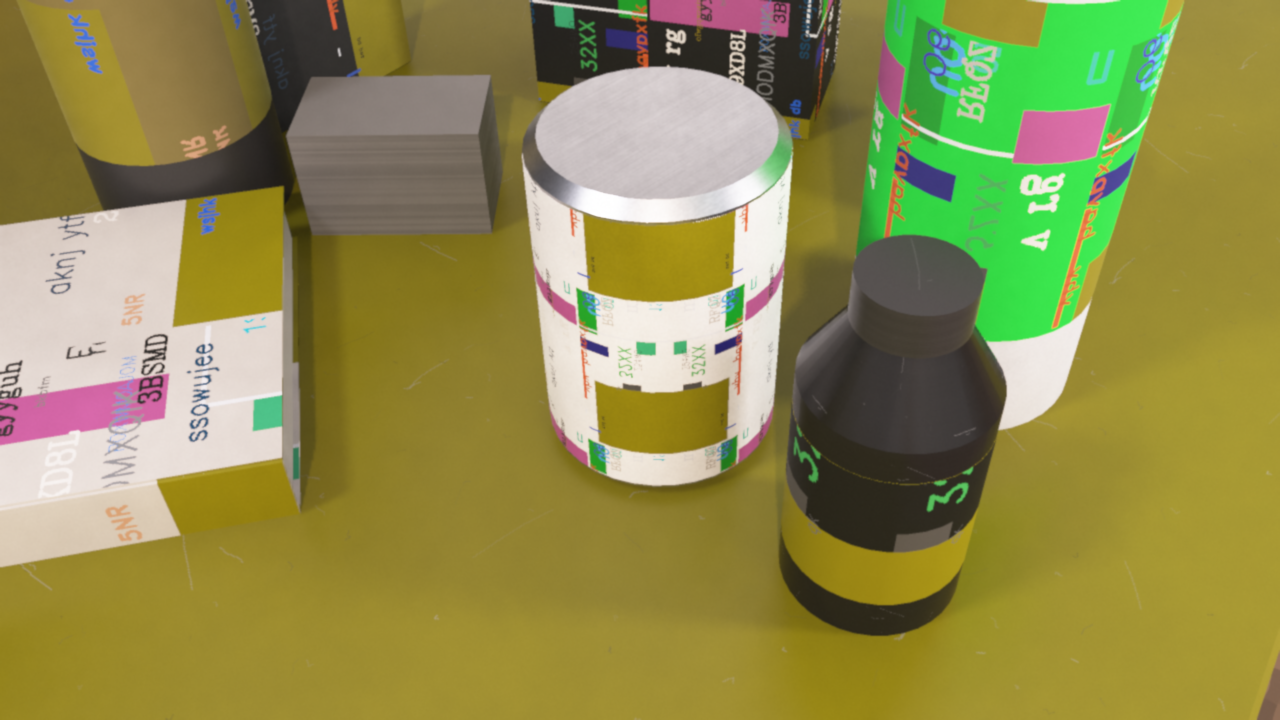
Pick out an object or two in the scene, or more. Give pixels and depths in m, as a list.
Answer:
- block [398, 155]: 0.448 m
- can [659, 269]: 0.310 m

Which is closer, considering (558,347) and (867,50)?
(558,347)

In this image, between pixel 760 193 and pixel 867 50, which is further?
pixel 867 50

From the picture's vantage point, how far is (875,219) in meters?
0.363

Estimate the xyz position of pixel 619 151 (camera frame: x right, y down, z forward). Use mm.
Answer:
(-5, -55, 316)

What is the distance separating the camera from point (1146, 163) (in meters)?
0.497

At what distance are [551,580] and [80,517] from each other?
0.460 ft

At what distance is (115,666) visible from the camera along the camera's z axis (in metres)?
0.332

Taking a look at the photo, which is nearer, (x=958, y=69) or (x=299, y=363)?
(x=958, y=69)

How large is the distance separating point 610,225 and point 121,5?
0.211 meters

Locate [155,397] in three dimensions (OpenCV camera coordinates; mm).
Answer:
(-152, 12, 373)

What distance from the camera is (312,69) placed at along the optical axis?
527 millimetres

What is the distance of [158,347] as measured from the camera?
390 mm

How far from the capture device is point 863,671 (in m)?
0.325

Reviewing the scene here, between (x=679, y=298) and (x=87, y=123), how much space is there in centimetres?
25.2

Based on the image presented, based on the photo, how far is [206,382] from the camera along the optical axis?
1.239 ft

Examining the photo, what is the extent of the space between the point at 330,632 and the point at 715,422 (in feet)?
0.414

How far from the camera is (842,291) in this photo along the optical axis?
441mm
